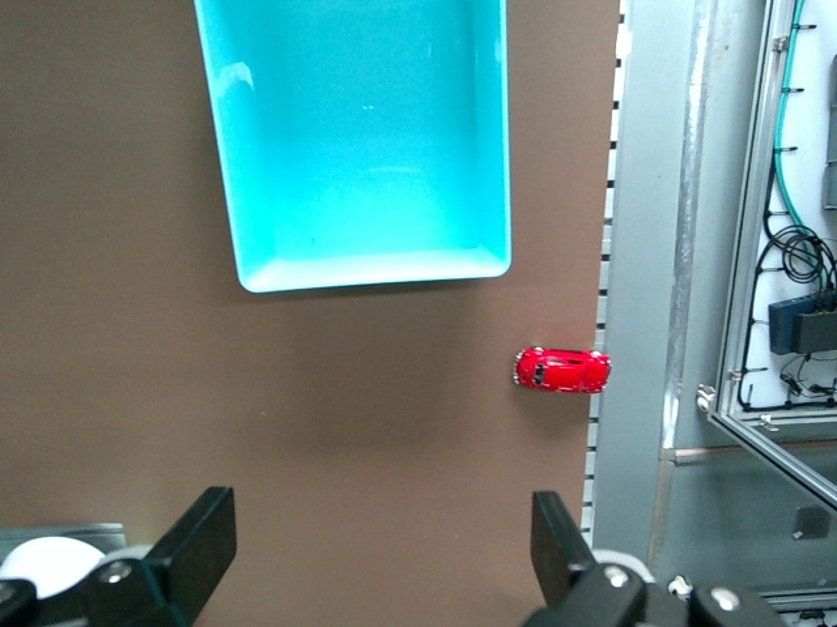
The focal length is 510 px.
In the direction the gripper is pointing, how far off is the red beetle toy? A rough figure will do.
393 millimeters along the approach axis.
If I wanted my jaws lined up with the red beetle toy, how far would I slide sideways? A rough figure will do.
Should be 148 millimeters to the right.
